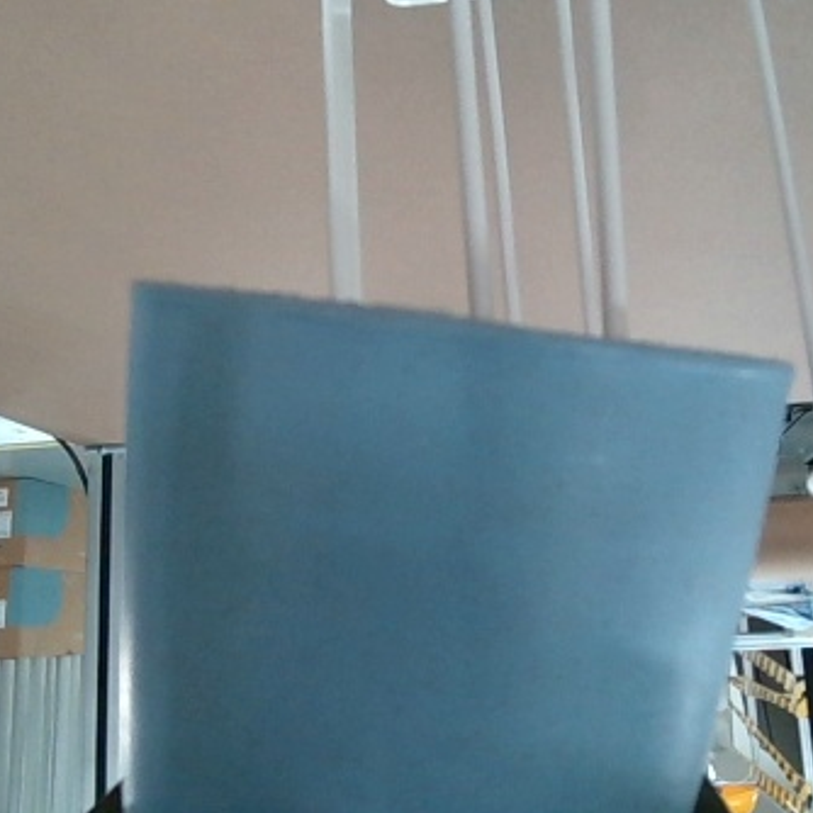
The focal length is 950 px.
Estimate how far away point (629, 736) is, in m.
0.100
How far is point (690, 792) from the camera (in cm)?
11.1
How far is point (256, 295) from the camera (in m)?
0.084
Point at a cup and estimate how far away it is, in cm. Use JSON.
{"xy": [427, 646], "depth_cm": 9.1}
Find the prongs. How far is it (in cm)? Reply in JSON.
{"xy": [602, 110], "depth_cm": 32.2}
